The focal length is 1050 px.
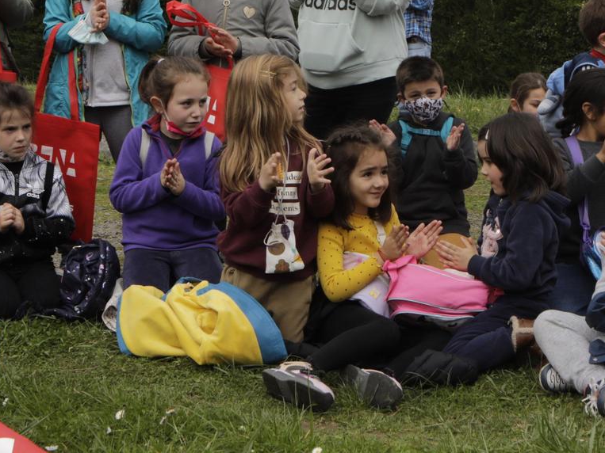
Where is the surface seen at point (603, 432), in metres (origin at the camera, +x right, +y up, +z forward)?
(1.06, -0.73, 3.67)

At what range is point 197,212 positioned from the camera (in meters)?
5.62

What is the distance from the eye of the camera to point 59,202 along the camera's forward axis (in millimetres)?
5940

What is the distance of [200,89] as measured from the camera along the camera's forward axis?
5.62 metres

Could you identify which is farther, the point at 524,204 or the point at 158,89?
the point at 158,89

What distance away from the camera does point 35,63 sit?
74.7 ft

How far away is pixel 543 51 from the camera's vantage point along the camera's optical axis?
1910 cm

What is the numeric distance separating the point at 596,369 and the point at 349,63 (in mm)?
2747

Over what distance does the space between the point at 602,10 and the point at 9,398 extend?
3.73 metres

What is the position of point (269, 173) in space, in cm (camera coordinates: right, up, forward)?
(-14, 24, 479)

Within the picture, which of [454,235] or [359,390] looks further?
[454,235]

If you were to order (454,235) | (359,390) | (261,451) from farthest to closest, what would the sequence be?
(454,235) → (359,390) → (261,451)

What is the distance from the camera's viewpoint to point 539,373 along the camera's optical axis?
4575mm

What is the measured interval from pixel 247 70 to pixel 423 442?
2.16 metres

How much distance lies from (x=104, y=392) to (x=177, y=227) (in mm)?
1500

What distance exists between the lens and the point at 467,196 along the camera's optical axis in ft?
29.3

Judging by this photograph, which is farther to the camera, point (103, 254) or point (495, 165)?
point (103, 254)

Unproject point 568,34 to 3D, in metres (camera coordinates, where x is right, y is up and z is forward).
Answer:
(4.93, 3.56, 18.87)

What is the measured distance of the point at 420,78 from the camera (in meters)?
6.04

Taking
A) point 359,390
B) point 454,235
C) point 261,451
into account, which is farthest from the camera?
point 454,235

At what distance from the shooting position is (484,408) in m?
4.29

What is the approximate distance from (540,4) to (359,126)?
1507 centimetres

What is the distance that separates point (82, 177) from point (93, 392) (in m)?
1.99
